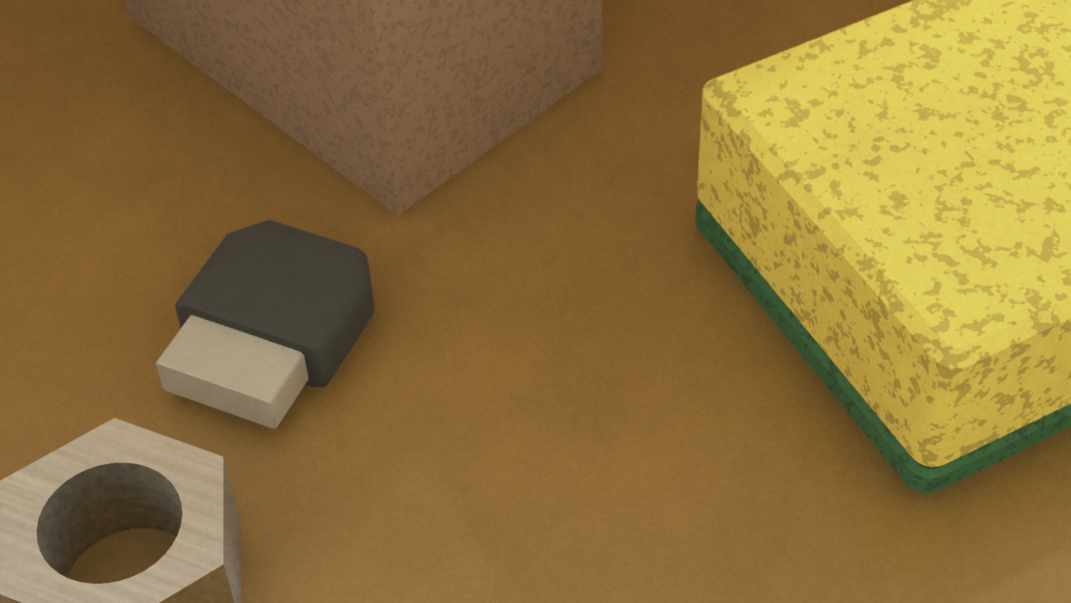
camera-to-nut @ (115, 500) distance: 10.8 in.
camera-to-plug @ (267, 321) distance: 11.5 in.
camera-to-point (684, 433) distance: 11.4 in.
